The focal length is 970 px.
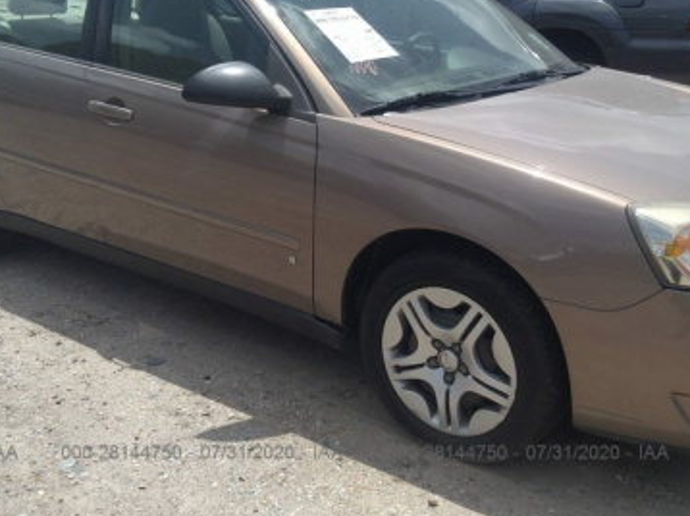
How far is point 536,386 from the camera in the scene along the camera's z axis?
2940 millimetres

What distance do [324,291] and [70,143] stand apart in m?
1.44

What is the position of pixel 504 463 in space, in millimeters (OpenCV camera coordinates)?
(521, 671, 3190)

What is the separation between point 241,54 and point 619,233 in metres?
1.60

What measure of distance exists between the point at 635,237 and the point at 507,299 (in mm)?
429

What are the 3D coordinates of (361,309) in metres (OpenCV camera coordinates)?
(0.06, 0.18, 3.39)

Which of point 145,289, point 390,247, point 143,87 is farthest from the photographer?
point 145,289

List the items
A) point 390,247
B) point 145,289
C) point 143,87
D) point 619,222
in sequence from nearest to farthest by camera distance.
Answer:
point 619,222 < point 390,247 < point 143,87 < point 145,289

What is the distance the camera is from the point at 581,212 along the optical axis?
2784mm

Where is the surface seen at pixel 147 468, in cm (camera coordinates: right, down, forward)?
(-65, 69, 325)

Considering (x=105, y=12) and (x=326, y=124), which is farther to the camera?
(x=105, y=12)

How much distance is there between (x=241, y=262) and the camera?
3650 millimetres

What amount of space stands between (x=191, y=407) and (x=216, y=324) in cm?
75

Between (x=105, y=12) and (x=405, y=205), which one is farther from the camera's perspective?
(x=105, y=12)

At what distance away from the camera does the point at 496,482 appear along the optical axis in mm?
3134

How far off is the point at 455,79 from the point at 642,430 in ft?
5.00

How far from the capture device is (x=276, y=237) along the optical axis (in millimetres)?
3495

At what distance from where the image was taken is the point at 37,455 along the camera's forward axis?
3334 mm

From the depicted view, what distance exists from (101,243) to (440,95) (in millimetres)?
1656

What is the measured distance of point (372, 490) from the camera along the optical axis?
10.2ft

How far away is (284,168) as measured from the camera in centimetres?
340

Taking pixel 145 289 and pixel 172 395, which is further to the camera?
pixel 145 289

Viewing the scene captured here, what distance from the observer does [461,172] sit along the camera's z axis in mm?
3000
